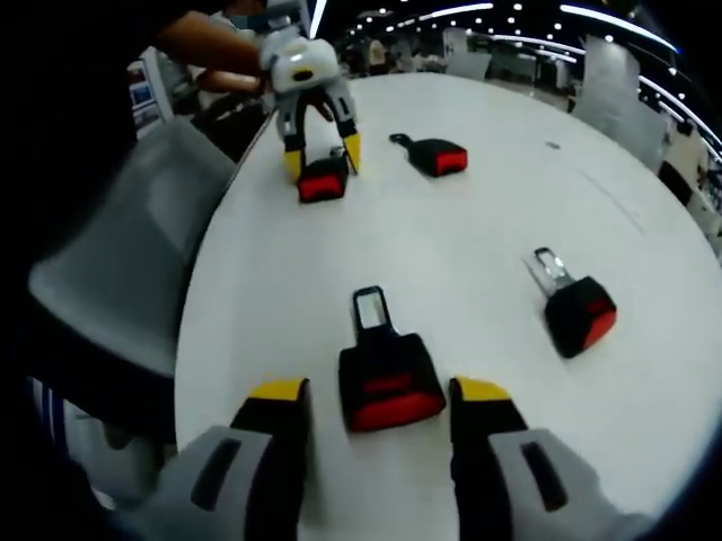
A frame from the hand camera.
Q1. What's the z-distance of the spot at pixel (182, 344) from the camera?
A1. Measured from the camera, the spot at pixel (182, 344) is 6.4 in away.

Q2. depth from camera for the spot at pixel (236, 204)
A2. From the look of it, the spot at pixel (236, 204) is 11.3 in from the camera.

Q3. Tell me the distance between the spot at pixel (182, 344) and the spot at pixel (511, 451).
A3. Going straight from the spot at pixel (182, 344) to the spot at pixel (511, 451) covers 9.6 in.

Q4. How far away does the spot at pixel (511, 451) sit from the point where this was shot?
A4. The spot at pixel (511, 451) has a depth from the camera of 1.8 in.

